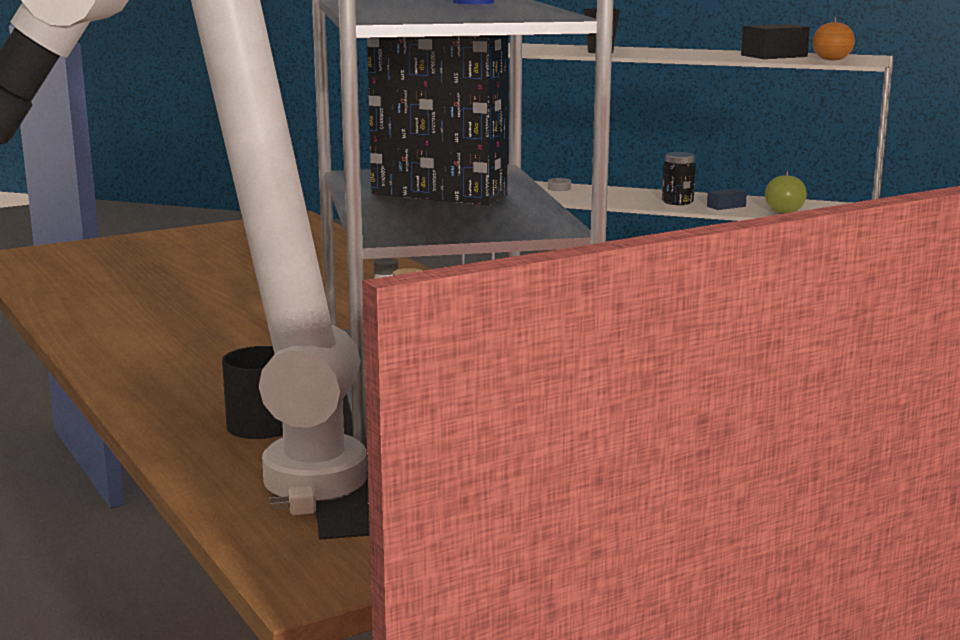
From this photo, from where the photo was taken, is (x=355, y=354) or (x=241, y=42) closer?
(x=241, y=42)

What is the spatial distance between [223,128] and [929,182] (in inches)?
148.57

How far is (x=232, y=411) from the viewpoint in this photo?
1.433m

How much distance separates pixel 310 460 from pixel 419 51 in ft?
1.648

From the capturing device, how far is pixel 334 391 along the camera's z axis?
124.0cm

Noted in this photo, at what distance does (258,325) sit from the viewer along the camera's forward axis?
1.824m

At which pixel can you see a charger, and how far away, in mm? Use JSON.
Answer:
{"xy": [296, 501], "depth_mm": 1239}

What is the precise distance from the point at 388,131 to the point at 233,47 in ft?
1.227

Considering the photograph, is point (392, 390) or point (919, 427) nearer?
point (392, 390)

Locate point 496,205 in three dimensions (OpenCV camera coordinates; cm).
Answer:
(1.9, -13.5, 149.2)

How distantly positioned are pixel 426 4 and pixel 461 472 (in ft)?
2.765

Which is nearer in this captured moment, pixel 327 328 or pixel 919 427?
pixel 919 427

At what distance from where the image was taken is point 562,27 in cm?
127.3

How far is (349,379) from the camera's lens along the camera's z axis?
4.194 feet

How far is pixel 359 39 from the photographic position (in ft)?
16.450

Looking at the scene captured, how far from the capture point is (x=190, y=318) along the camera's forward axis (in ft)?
6.086

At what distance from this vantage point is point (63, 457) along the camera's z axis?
2984mm

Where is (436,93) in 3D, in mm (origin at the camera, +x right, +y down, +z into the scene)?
(-51, -264, 1477)
